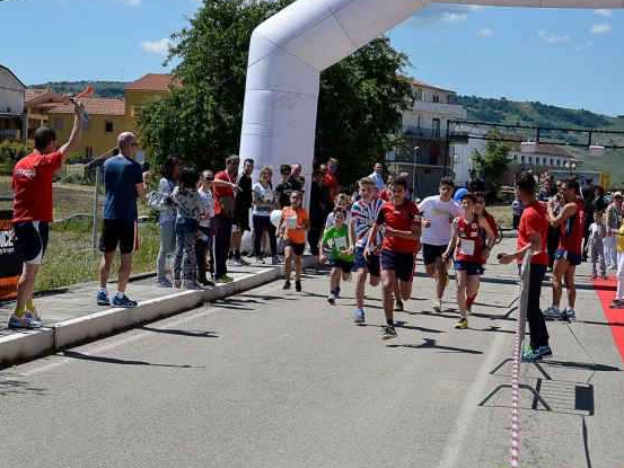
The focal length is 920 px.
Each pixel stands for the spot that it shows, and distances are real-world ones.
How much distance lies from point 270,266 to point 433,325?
573 cm

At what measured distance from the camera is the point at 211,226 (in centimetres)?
1446

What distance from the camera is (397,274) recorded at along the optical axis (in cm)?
1102

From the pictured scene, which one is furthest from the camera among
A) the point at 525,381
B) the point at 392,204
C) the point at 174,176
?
the point at 174,176

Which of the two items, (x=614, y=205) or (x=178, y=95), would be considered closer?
(x=614, y=205)

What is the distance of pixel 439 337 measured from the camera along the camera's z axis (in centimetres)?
1121

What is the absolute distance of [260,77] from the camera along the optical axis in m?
18.5

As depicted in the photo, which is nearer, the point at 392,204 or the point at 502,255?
the point at 502,255

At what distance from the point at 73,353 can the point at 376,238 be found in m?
4.40

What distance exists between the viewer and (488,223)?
1189 centimetres

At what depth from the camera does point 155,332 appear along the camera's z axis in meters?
10.7

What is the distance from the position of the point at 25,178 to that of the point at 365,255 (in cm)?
458

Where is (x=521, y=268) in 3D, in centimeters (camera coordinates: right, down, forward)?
(188, 31, 829)

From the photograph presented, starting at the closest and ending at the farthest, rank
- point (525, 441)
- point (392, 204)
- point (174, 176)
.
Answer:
point (525, 441), point (392, 204), point (174, 176)

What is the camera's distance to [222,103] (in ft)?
112

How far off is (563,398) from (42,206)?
528cm

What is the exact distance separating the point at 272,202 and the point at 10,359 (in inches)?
362

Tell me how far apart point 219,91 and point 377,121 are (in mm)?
7576

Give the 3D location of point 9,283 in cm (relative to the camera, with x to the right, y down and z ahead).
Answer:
(-378, 62, 1151)

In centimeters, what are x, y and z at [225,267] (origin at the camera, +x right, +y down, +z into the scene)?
(-137, 53, 1457)

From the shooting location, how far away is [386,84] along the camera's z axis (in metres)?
42.4

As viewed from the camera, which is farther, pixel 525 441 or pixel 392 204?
pixel 392 204

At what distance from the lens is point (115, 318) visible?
1054 centimetres
